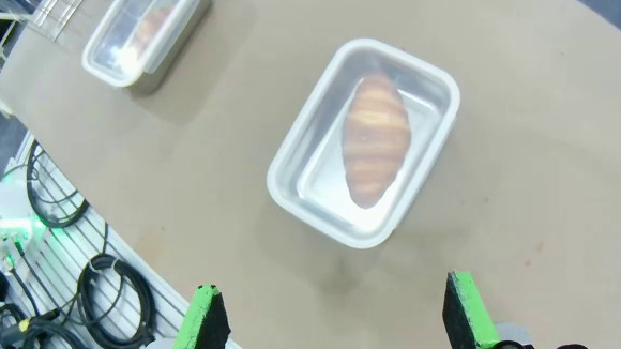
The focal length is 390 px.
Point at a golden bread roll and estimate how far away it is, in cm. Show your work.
Position in the image: (376, 133)
Opposite edges: (343, 129), (405, 153)
Size in the image = √((405 - 343)² + (153 - 129)²) = 66 px
Real size ≈ 7.3 cm
Depth = focal length · real size / size in the image = 390 · 7.3 / 66 = 43.1 cm
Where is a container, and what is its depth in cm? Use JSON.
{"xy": [307, 172], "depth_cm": 42.9}
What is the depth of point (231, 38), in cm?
47.1
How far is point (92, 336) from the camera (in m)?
0.612
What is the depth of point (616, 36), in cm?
37.5
